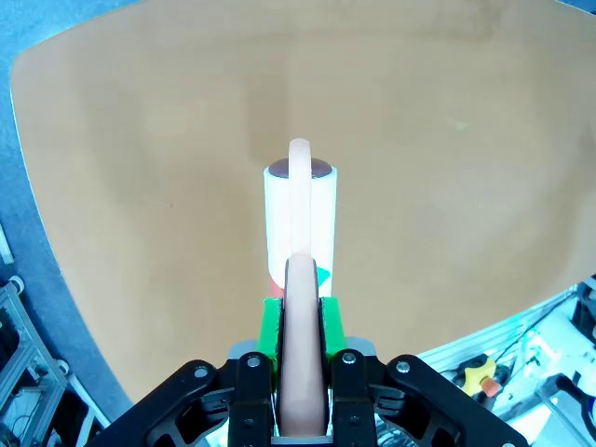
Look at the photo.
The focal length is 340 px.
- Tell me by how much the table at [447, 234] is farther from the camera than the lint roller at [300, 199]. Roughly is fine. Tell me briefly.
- Roughly 319 mm farther from the camera.
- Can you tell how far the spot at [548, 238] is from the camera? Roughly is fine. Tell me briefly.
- About 515 mm.
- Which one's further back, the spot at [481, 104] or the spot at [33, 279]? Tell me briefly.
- The more distant is the spot at [33, 279].
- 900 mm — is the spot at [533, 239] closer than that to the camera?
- Yes
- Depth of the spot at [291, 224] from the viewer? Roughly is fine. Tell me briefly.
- I'd estimate 153 mm.
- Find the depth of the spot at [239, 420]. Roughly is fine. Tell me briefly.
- Somewhere near 83 mm.
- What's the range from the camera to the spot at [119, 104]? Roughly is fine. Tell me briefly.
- Close to 343 mm.
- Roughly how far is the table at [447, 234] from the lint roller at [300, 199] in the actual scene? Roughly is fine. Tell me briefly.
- roughly 389 mm
